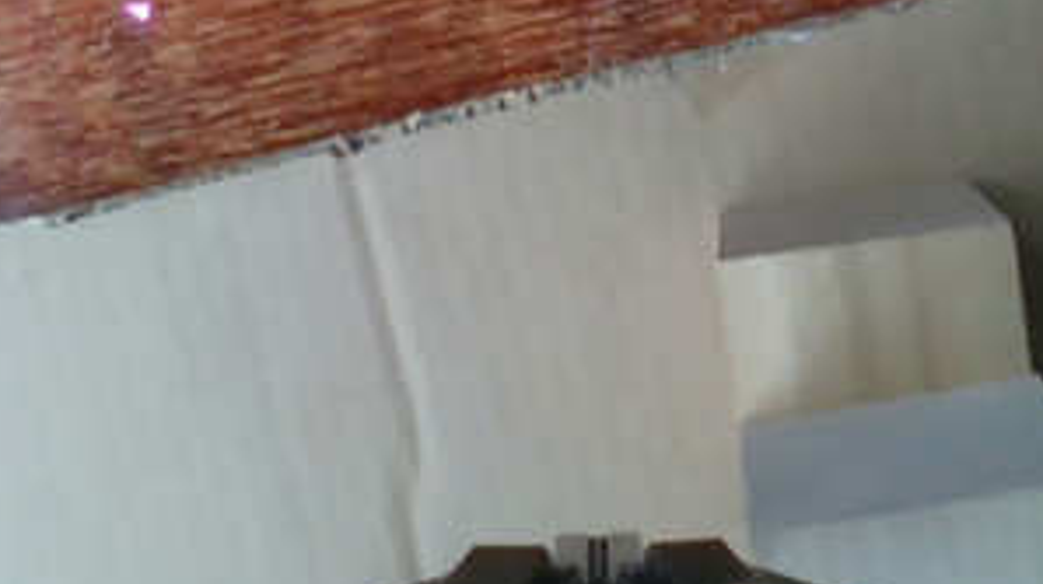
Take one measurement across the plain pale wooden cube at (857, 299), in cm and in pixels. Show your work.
True size ≈ 5.7 cm
Endpoints: (727, 316), (1015, 280)
Size in pixels = sqrt((1015 - 727)^2 + (316 - 280)^2) = 290 px
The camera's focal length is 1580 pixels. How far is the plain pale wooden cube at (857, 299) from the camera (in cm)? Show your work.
Depth = focal length * true size / size in pixels = 1580 * 5.7 / 290 = 31.1 cm
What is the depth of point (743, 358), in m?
0.314
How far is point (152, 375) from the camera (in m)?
0.383
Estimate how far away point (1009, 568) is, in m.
0.255
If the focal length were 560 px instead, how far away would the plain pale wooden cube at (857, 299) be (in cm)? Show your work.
Depth = focal length * true size / size in pixels = 560 * 5.7 / 290 = 11.0 cm
